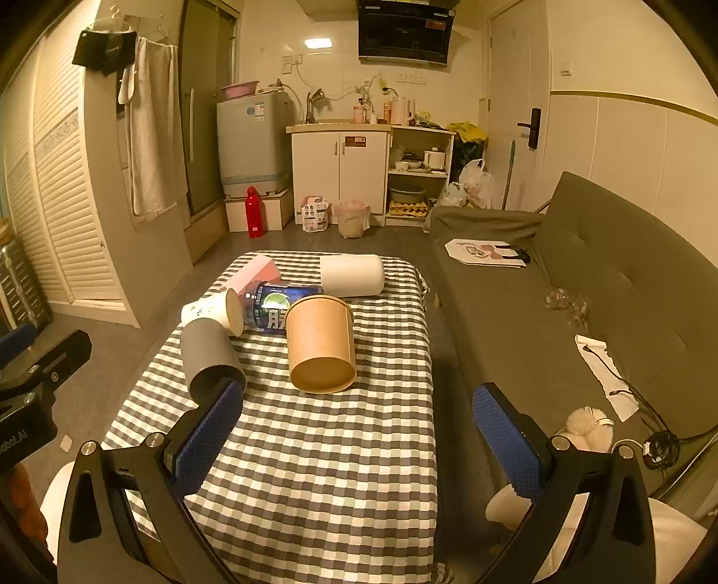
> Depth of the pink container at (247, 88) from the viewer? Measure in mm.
About 1489 mm.
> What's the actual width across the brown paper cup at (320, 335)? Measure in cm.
Close to 7.2 cm.
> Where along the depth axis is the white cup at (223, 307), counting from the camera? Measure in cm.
It's roughly 34.0 cm from the lens.
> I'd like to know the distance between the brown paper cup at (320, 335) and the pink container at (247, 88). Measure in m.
I get 2.182 m.
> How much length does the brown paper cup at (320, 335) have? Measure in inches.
I'd put the brown paper cup at (320, 335) at 4.6 in.
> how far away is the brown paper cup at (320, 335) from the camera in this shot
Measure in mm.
The camera is 288 mm from the brown paper cup at (320, 335).
